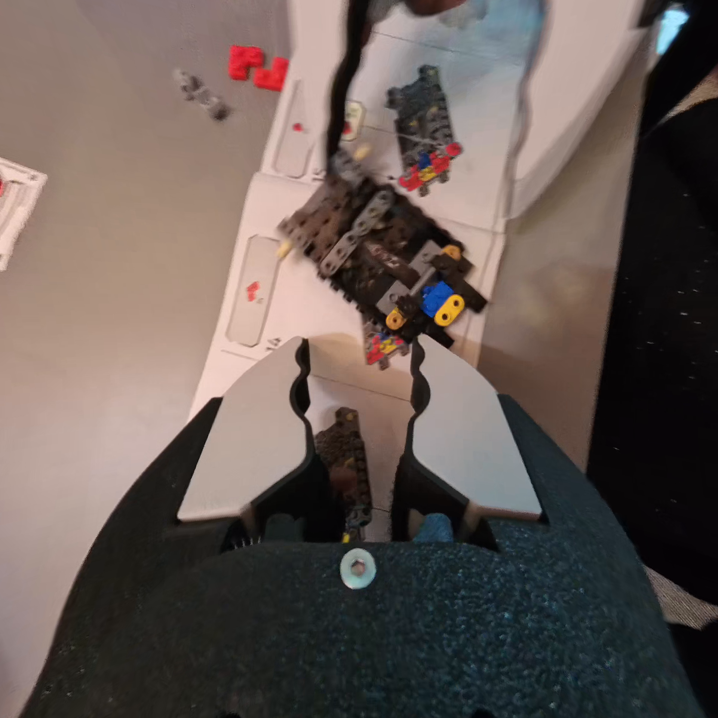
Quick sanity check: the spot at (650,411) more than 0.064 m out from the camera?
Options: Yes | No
Yes
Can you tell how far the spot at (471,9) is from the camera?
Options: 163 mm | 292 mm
163 mm
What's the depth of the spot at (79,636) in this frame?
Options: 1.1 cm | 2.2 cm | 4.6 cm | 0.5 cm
4.6 cm
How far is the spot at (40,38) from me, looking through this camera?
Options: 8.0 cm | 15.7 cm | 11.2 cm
15.7 cm
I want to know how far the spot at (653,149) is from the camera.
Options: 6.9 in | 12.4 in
6.9 in
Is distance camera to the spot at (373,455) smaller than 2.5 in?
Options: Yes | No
No
